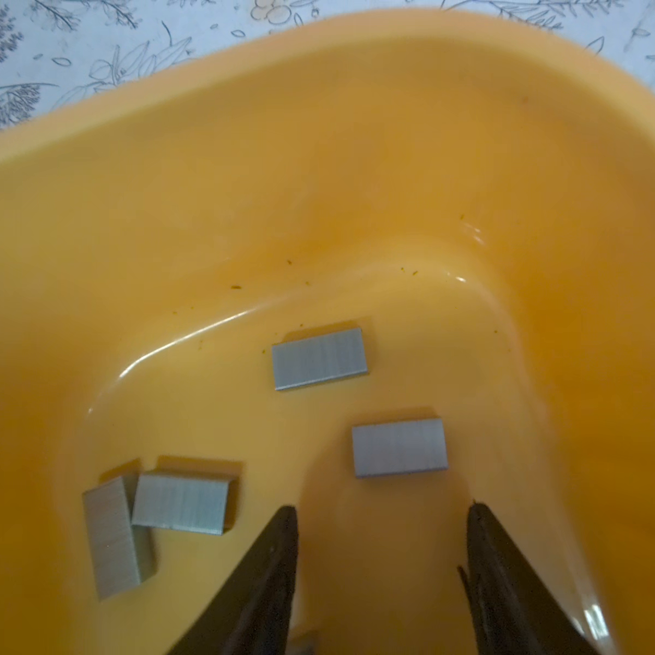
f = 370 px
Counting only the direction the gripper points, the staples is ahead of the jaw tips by 0.4 in.
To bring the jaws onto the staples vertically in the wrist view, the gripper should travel 0.6 in up.
